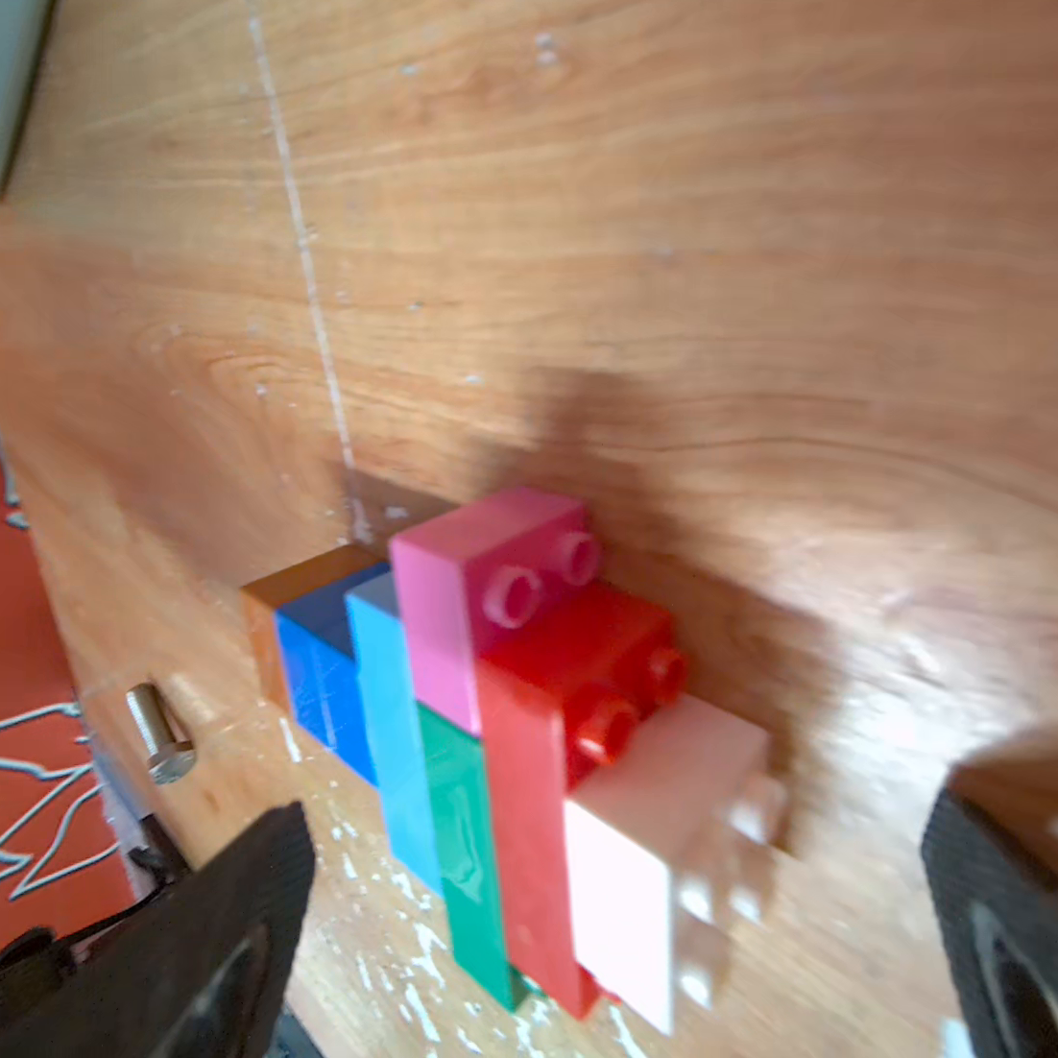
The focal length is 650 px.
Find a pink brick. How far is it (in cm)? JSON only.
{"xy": [488, 564], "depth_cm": 10.7}
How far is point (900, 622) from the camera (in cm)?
9.3
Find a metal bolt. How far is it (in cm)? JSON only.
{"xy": [168, 756], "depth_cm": 36.1}
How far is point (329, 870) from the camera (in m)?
0.273
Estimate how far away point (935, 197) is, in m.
0.077
